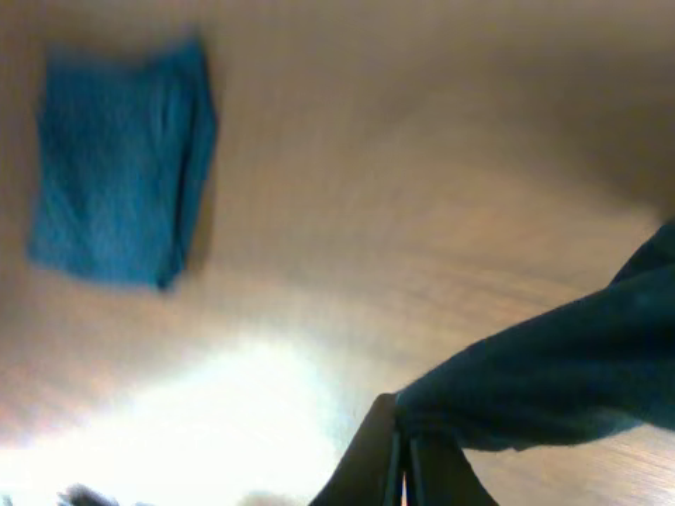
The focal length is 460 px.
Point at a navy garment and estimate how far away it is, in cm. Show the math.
Location: (127, 118)
Endpoints: (115, 284), (131, 67)
Size in pixels = √((131 − 115)² + (284 − 67)²) = 218 px
Physical size ≈ 23.8 cm
Distance from the camera = focal length × physical size / size in pixels = 460 × 23.8 / 218 = 50.2 cm
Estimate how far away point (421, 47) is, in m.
0.39
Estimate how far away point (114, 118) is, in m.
0.50
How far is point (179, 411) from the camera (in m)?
0.49
